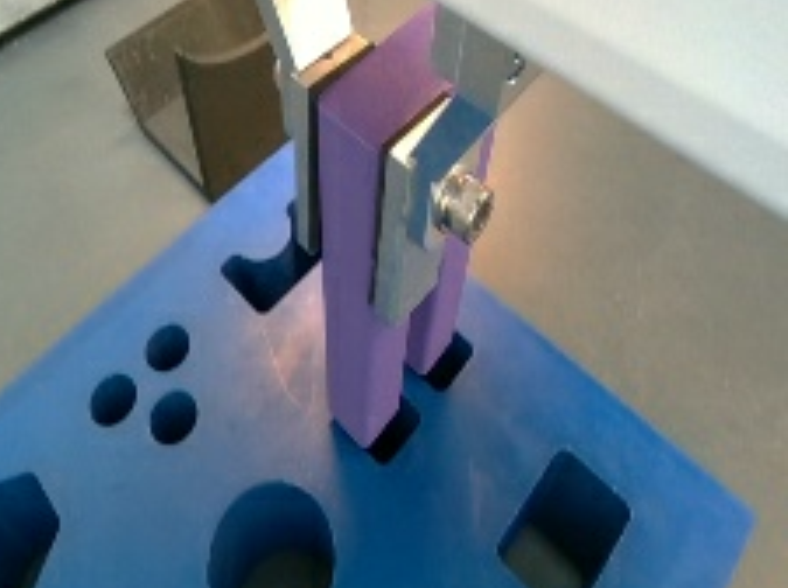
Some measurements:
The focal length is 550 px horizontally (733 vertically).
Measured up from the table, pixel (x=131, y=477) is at 4.9 cm.
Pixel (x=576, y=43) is 18.8 cm above the table.
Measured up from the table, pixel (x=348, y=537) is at 4.9 cm.
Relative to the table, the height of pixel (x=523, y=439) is 4.9 cm.
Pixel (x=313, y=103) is 15.0 cm above the table.
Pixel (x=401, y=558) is 4.9 cm above the table.
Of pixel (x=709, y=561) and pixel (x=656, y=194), pixel (x=656, y=194) is lower.
